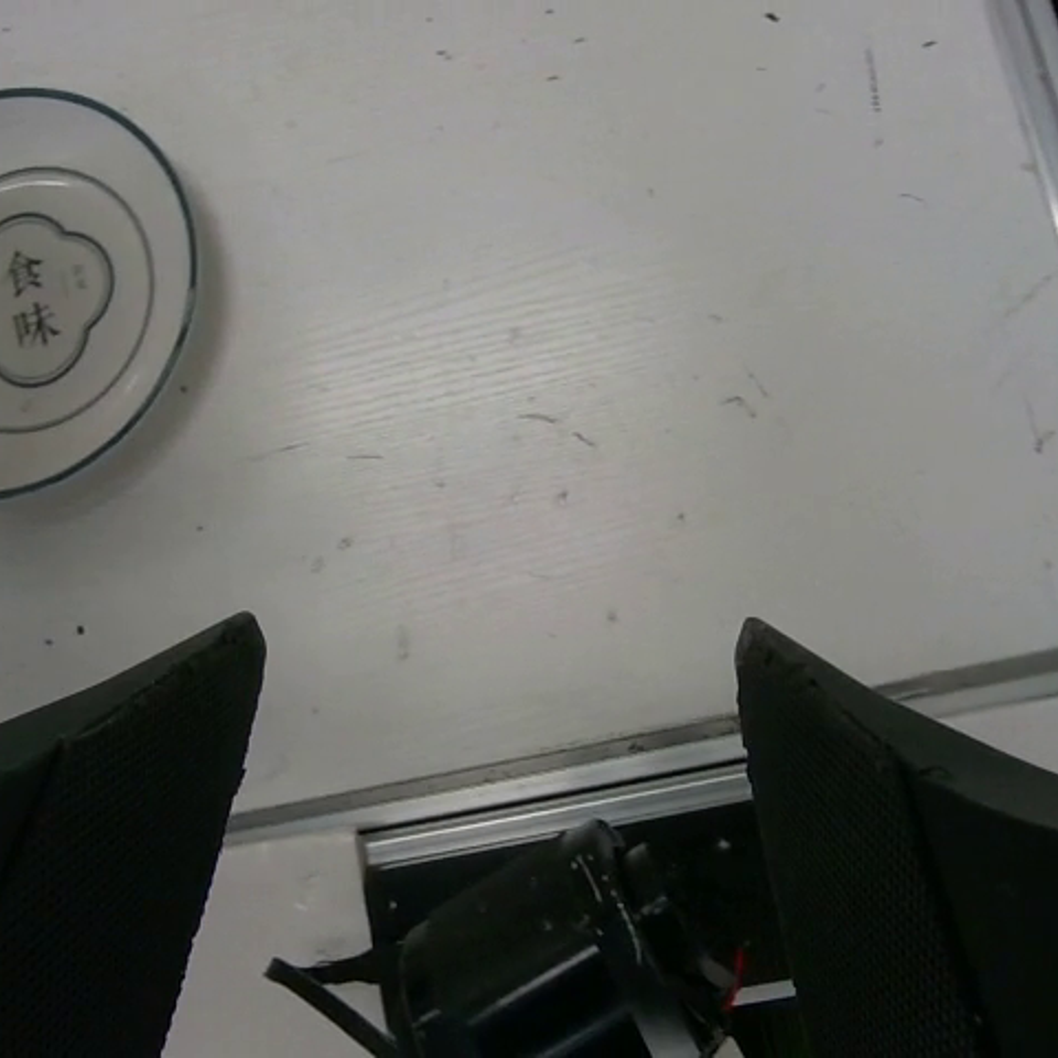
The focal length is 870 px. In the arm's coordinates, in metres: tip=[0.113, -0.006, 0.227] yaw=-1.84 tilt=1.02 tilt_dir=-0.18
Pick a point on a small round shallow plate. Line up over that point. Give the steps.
Small round shallow plate: pixel (14, 258)
Spot straight below the gripper: (590, 644)
Error right in the image ≈ -0.277 m
Error up in the image ≈ 0.182 m
Image right, in the arm's axes = (cos(yaw), sin(yaw)) = (cos(-1.84), sin(-1.84)) = (-0.266, -0.964)
Image up, in the arm's axes = (-sin(yaw), cos(yaw)) = (0.964, -0.266)
Move = error right × image right + error up × image up = -0.277 × (-0.266, -0.964) + 0.182 × (0.964, -0.266) = (0.249, 0.219) m
New position = tip + move = (0.113, -0.006) + (0.249, 0.219) = (0.362, 0.213) m
Length of the move = √(0.249² + 0.219²) = 0.332 m
Lined up to begin with (within 0.02 m)? 0.332 ≥ 0.02, so no
